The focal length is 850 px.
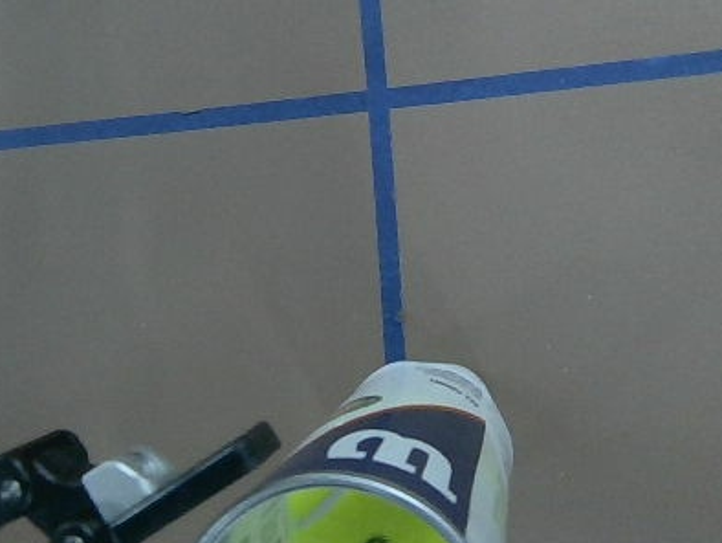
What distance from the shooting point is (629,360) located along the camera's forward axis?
0.384 m

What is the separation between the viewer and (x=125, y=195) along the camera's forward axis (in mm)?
422

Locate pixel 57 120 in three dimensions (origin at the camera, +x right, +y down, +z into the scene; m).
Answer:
(-0.156, -0.078, 0.427)

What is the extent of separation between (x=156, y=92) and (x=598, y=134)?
0.214 metres

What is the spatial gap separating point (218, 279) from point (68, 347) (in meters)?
0.088

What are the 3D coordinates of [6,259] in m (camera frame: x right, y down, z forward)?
(-0.185, -0.006, 0.436)

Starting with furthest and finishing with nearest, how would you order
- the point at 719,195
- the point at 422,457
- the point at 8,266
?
the point at 8,266, the point at 719,195, the point at 422,457

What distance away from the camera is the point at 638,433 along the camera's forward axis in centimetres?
38.6

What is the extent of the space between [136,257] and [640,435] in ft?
0.831

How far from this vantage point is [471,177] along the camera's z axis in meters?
0.392

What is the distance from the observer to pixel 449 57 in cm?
39.1

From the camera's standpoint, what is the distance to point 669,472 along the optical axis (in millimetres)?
384

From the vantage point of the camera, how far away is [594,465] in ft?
1.278

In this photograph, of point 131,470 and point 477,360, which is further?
point 477,360

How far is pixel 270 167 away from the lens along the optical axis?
40.8 centimetres

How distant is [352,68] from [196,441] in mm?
198

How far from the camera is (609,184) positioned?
0.382 m

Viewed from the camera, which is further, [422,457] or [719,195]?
[719,195]

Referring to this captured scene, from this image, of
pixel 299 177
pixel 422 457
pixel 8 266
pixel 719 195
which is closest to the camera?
pixel 422 457

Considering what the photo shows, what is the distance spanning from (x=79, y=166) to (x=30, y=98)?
0.045 meters

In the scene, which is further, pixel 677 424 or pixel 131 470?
pixel 677 424

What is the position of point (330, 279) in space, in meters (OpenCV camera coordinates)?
(-0.015, 0.004, 0.407)

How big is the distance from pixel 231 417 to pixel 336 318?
0.072m
